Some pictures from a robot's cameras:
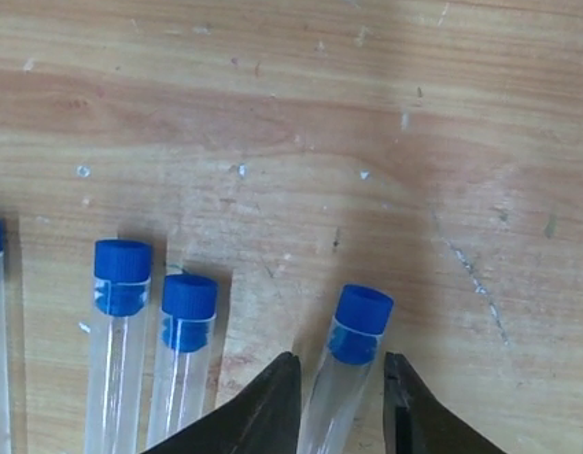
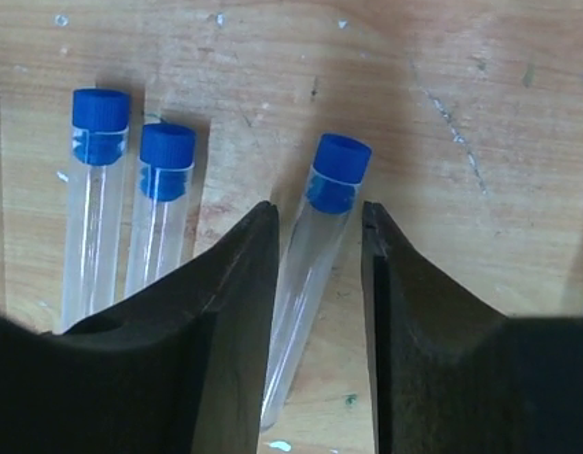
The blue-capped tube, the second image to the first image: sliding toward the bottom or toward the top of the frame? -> toward the bottom
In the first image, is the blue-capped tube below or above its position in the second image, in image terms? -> below
